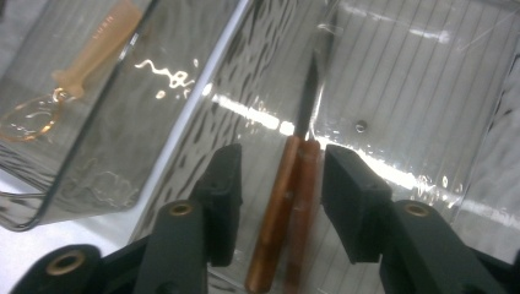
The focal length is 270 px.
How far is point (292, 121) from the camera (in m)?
0.184
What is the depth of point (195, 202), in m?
0.074
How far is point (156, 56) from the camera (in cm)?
14.0
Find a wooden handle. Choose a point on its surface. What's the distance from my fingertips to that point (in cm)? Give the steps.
Where the fingertips would meet: pixel (280, 162), depth: about 11.2 cm
Wooden handle: pixel (276, 216), depth: about 16.4 cm
Ahead = object depth - fingertip depth = 16.4 - 11.2 = 5.2 cm
Right of the fingertips: about 0.2 cm
Down from the fingertips: about 3.6 cm
Straight-line distance = sqrt(ahead^2 + right^2 + down^2) = sqrt(5.2^2 + 0.2^2 + 3.6^2) = 6.3 cm
